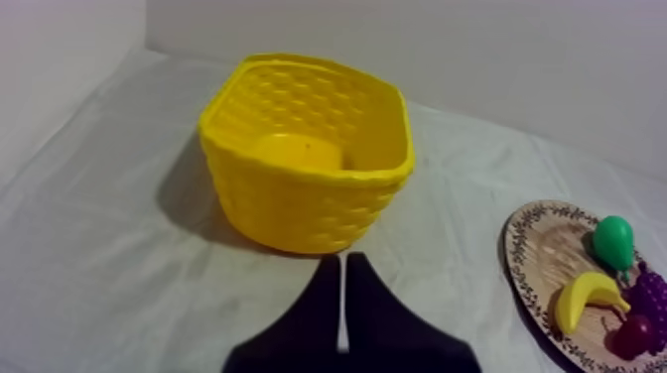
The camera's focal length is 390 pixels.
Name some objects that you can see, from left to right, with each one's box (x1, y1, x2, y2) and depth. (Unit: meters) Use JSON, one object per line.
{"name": "yellow plastic basket", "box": [199, 54, 414, 254], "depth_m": 0.492}
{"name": "round wooden plate", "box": [504, 200, 667, 373], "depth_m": 0.458}
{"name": "yellow toy banana", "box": [555, 272, 630, 334], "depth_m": 0.369}
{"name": "green toy fruit", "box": [593, 216, 634, 279], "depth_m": 0.433}

